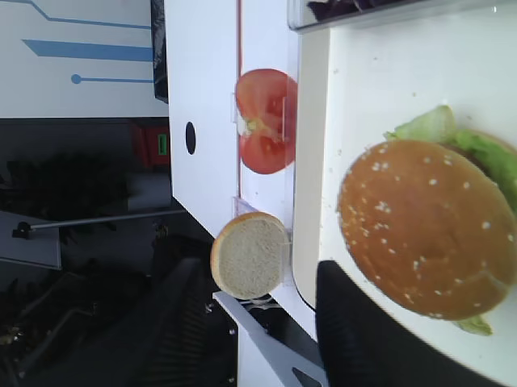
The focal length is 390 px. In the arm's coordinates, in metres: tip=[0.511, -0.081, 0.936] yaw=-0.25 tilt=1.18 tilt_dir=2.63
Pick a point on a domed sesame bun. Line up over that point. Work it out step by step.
Domed sesame bun: at (428, 225)
Where the gripper would land: (499, 251)
Offset right in the picture ≈ -0.022 m
Offset up in the picture ≈ 0.008 m
Picture right, in the arm's axes = (cos(yaw), sin(yaw)) = (cos(-0.25), sin(-0.25)) = (0.969, -0.247)
Picture up, in the arm's axes = (-sin(yaw), cos(yaw)) = (0.247, 0.969)
Move = offset right × picture right + offset up × picture up = -0.022 × (0.969, -0.247) + 0.008 × (0.247, 0.969) = (-0.019, 0.013) m
New position = tip + move = (0.511, -0.081) + (-0.019, 0.013) = (0.492, -0.068) m
Distance to move = √((-0.019)² + 0.013²) = 0.023 m
Lined up to begin with (within 0.02 m)? 0.023 ≥ 0.02, so no
